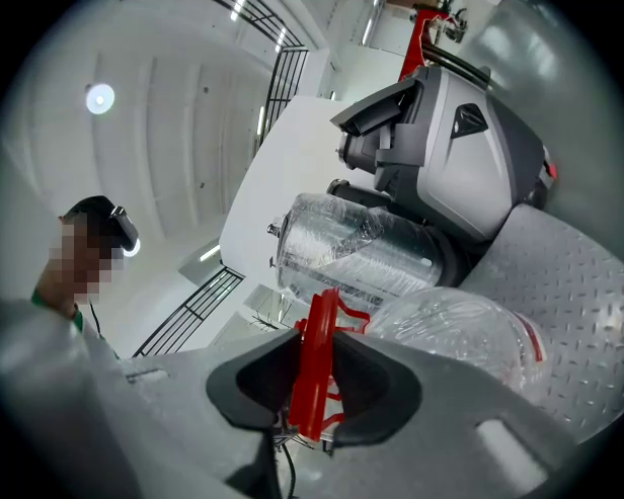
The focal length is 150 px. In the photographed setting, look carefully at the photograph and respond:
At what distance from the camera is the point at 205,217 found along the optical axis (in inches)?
220.51

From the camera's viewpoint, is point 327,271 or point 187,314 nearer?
point 327,271

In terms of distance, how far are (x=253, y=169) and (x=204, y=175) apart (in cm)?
415.0

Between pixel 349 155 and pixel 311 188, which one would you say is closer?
pixel 349 155

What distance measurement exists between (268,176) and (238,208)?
1009mm

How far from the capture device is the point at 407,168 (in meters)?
0.41

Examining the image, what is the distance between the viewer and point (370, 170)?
115.8cm

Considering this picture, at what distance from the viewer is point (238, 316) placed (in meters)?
3.37

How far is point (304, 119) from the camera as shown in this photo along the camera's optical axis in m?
1.66

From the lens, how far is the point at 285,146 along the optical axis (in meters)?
1.93

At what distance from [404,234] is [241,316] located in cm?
357.1

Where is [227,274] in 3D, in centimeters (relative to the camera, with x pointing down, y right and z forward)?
(71.5, -245.7, 409.4)

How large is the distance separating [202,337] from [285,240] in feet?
10.71

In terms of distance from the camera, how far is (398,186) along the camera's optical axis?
47.3cm

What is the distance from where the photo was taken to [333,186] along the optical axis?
4.424 ft

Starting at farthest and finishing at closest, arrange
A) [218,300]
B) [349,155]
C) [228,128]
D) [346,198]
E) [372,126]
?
[228,128], [218,300], [346,198], [349,155], [372,126]

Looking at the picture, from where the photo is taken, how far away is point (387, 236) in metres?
0.65

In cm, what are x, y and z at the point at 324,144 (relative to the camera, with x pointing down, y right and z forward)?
(-135.4, 15.2, 174.9)

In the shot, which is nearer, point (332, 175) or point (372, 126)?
point (372, 126)

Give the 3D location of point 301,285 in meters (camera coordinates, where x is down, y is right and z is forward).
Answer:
(0.209, -0.062, 0.860)

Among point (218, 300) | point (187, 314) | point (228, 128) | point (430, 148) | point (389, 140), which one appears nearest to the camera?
point (430, 148)

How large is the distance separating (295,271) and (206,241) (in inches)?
216.72

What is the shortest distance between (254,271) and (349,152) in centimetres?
339.8
